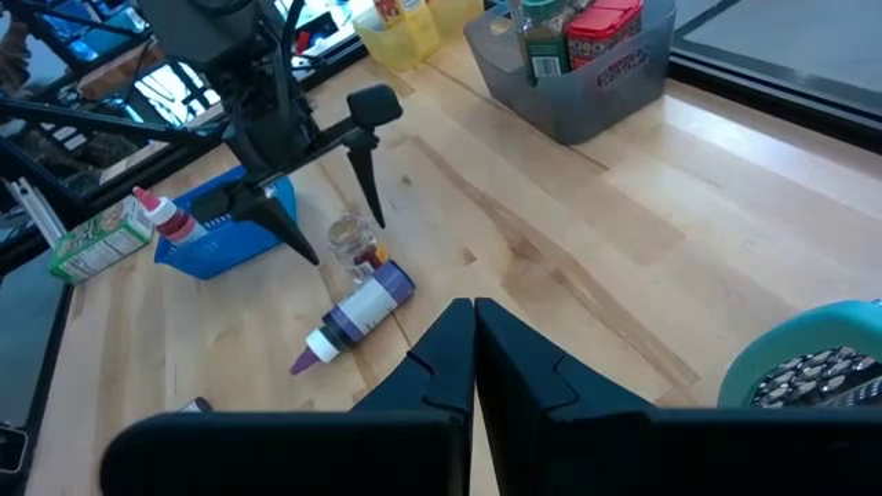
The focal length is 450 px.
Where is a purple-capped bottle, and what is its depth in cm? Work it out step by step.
Position in the image: (356, 314)
Edge pixels: (291, 372), (404, 273)
Size in pixels = sqrt((404 - 291)**2 + (372 - 273)**2) = 150 px
True size ~ 11.9 cm
Depth = focal length * true size / size in pixels = 450 * 11.9 / 150 = 35.7 cm
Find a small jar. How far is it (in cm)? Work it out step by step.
Position in the image: (360, 252)
Edge pixels: (339, 259), (372, 234)
Size in pixels = sqrt((372 - 339)**2 + (259 - 234)**2) = 41 px
True size ~ 3.6 cm
Depth = focal length * true size / size in pixels = 450 * 3.6 / 41 = 39.5 cm
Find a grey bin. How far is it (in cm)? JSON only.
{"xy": [576, 102], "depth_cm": 39.5}
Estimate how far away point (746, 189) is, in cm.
33.8
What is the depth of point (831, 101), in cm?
34.4
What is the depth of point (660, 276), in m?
0.318
